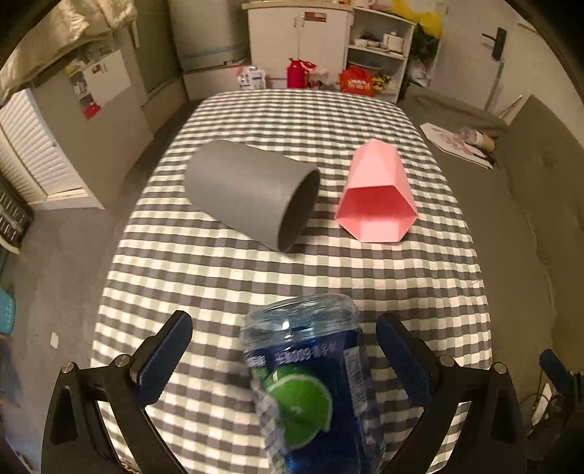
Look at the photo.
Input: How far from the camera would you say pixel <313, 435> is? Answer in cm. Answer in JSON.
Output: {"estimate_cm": 6.7}
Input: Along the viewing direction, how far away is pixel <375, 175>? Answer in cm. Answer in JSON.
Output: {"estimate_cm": 15.4}
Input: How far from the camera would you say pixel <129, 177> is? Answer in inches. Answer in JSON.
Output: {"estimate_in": 39.5}
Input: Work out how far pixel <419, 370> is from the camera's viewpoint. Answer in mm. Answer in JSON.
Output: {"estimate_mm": 62}
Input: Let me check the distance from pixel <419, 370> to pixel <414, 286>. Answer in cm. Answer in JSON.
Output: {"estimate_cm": 12.6}
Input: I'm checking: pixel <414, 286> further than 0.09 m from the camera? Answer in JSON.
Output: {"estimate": true}
